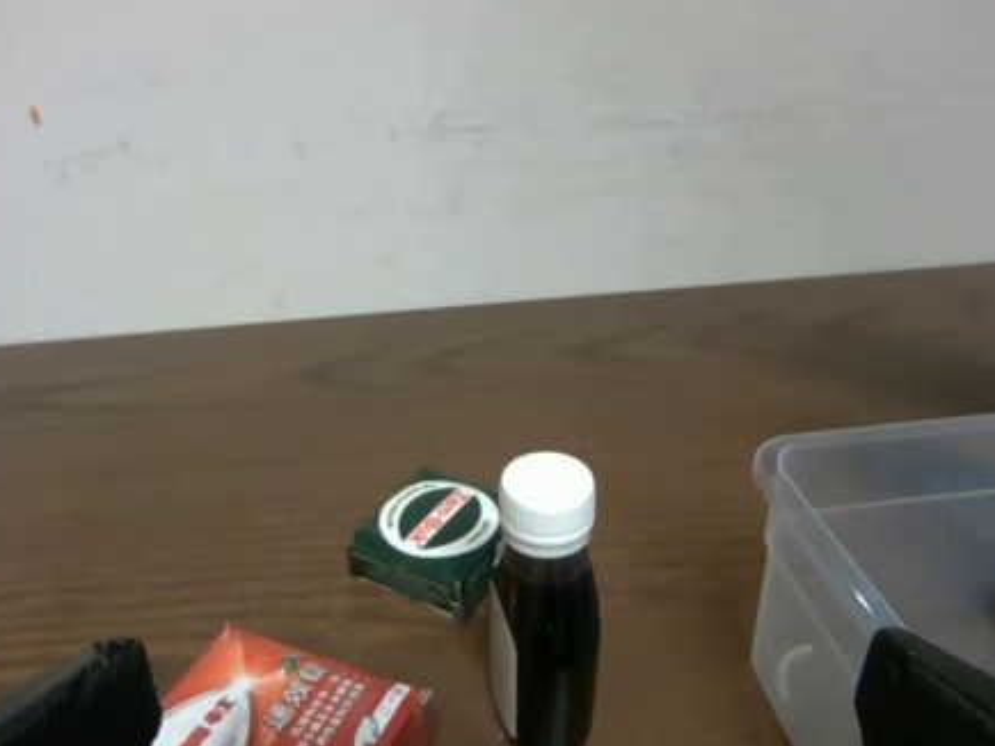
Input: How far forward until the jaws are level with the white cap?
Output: Along the tool axis, the white cap sits beyond the tool tip by 12.2 centimetres.
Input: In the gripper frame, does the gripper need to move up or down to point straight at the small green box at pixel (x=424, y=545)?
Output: In gripper coordinates, pointing straight at the small green box at pixel (x=424, y=545) requires the gripper to move down.
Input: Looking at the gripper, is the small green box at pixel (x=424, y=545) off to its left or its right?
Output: Relative to my fingers, the small green box is on my left.
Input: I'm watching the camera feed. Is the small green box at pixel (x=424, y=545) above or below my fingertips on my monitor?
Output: The small green box at pixel (x=424, y=545) appears above the fingertips in the image.
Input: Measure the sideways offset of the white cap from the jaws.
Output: The sideways correction needed to align the end effector with the white cap is 1.8 centimetres to the right.
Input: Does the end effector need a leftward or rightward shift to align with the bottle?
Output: To reach the bottle, the hand has to go right.
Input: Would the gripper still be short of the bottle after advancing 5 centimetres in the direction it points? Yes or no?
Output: yes
